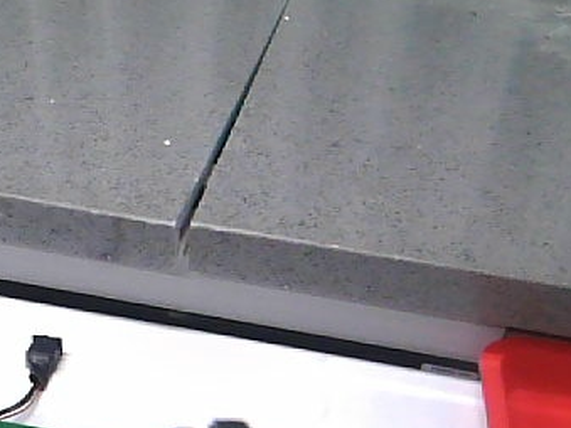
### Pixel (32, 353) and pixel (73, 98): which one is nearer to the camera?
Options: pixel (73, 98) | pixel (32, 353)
pixel (32, 353)

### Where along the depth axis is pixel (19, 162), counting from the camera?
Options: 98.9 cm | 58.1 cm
58.1 cm

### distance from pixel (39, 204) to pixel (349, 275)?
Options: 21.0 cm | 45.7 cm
21.0 cm

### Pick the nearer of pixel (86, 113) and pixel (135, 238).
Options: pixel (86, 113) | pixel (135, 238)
pixel (135, 238)

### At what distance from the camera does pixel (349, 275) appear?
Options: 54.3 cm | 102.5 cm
54.3 cm

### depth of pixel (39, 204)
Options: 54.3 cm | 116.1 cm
54.3 cm

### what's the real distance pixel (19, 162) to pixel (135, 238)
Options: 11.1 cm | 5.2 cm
11.1 cm

